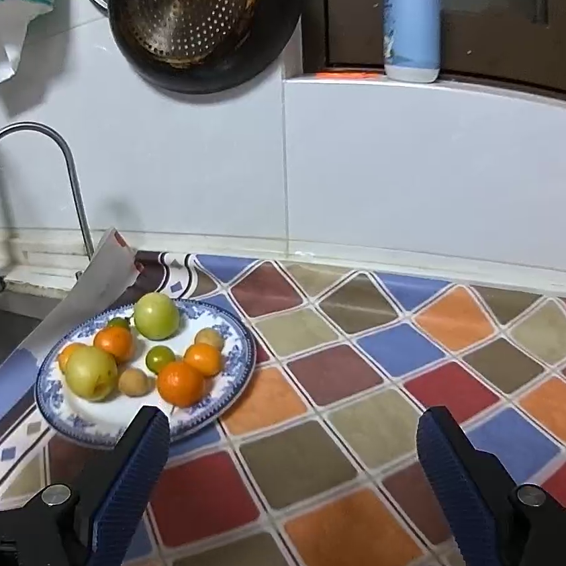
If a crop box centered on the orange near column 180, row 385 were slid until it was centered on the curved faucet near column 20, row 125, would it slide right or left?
left

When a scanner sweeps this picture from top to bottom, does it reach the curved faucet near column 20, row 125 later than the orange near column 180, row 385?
no

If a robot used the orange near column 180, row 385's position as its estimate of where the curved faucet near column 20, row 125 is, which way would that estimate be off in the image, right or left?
right

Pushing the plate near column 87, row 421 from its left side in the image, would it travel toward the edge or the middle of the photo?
the middle

